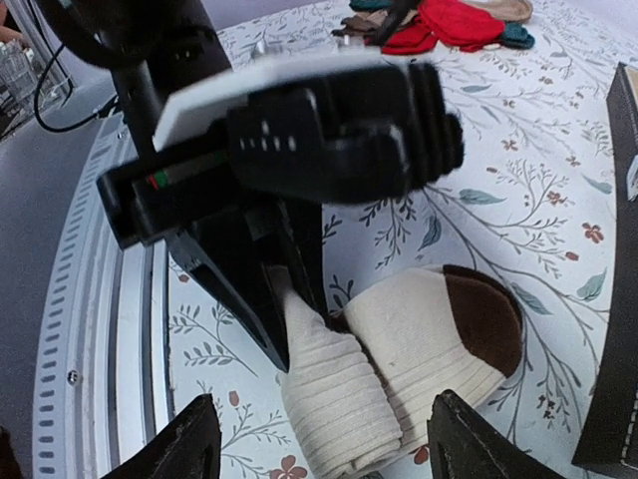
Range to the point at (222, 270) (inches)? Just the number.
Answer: 4.5
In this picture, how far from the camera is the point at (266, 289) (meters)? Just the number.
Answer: 0.126
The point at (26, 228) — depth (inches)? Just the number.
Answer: 11.3
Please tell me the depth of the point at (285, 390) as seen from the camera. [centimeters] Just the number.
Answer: 13.0
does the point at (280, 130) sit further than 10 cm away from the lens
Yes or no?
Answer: no
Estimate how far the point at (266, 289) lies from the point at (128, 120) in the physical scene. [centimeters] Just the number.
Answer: 9.7
